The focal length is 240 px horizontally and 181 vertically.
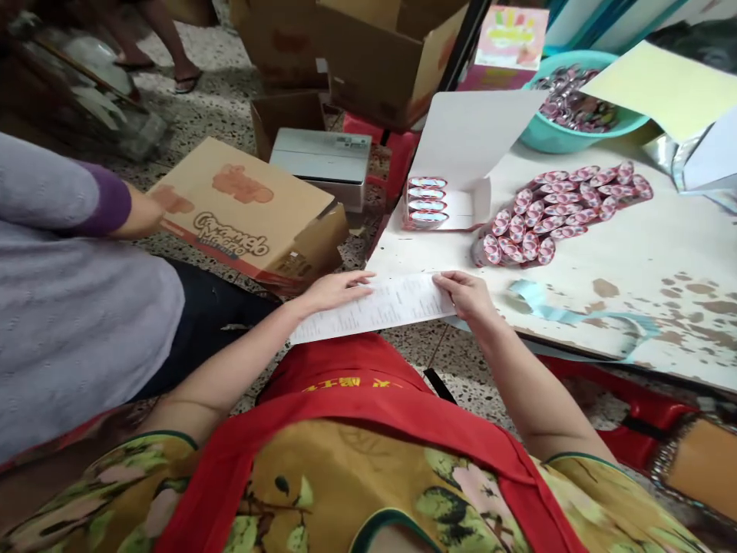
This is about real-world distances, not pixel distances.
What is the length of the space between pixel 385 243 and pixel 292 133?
2.004 feet

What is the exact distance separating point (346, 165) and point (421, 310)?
0.690 m

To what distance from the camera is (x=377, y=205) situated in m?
1.259

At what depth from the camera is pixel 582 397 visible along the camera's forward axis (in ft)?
4.077

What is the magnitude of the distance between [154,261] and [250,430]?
0.338m

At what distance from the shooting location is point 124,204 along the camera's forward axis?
22.7 cm

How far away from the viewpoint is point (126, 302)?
275 mm

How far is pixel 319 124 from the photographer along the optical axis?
3.535 ft

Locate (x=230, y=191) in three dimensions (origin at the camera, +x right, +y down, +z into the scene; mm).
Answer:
(-325, -264, 548)

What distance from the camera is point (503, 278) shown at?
61.5cm

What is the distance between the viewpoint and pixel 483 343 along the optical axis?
36.5 centimetres

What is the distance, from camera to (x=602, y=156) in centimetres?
64.4

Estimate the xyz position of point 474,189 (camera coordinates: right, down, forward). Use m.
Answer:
(0.268, -0.292, 0.625)

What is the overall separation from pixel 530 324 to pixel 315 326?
20.36 inches

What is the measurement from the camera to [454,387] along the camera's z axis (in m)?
1.198

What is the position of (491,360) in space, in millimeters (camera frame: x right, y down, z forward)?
(175, 159, 352)

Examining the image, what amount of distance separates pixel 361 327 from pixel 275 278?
1.135 feet

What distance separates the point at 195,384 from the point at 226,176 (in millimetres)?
568
